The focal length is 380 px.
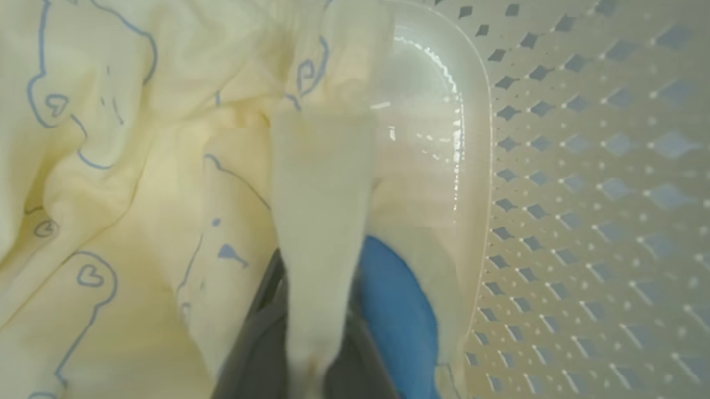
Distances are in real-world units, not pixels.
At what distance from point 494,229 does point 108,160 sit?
0.524 ft

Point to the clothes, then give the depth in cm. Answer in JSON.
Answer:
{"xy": [69, 162], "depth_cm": 14.9}

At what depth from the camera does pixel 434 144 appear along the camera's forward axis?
153 mm

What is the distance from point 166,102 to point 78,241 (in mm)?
70

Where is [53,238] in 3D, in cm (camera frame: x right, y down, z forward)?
(-12.2, 1.6, 13.7)

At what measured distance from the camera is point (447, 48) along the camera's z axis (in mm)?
142

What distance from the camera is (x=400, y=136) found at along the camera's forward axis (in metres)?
0.154

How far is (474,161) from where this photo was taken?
148 millimetres

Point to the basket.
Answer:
[586, 162]

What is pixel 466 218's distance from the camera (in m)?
0.150

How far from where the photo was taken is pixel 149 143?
0.516ft

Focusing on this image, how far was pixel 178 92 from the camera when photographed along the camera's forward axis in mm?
148

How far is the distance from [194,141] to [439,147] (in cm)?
10.1

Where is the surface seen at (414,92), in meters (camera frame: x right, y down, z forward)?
(0.022, -0.041, 0.151)

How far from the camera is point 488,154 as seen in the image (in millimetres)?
144
